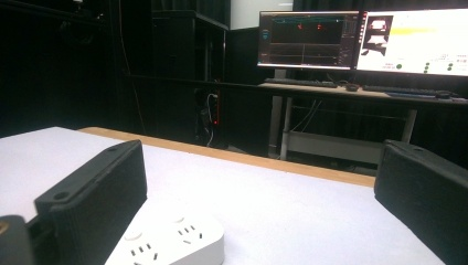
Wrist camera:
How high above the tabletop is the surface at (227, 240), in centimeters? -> 0.0
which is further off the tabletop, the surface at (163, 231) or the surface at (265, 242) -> surface at (163, 231)
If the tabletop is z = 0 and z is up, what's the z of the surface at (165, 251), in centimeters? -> 2.6
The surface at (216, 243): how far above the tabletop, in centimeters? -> 2.3
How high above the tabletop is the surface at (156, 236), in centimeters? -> 2.6
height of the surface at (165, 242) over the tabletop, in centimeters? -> 2.6
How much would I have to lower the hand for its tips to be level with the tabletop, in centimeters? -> 14.0
